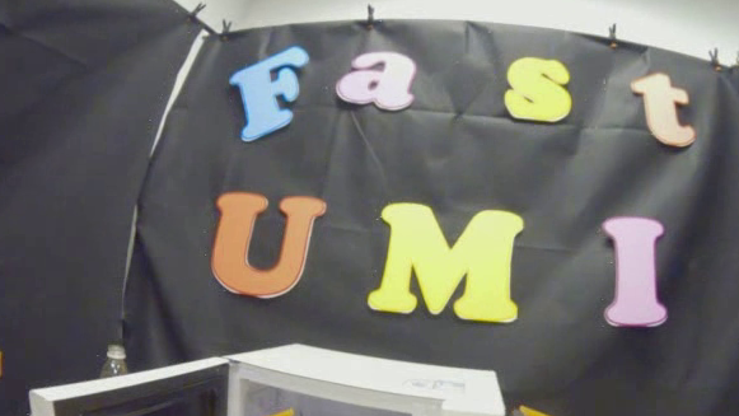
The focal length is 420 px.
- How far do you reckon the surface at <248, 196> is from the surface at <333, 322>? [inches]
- 17.2 inches.
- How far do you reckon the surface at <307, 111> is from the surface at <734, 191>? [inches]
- 49.0 inches.
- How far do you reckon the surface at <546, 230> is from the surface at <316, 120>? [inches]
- 28.1 inches.
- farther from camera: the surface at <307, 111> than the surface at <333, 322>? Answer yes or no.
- Yes.
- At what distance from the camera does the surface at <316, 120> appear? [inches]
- 45.1 inches.
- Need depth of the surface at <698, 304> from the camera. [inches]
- 28.5 inches.
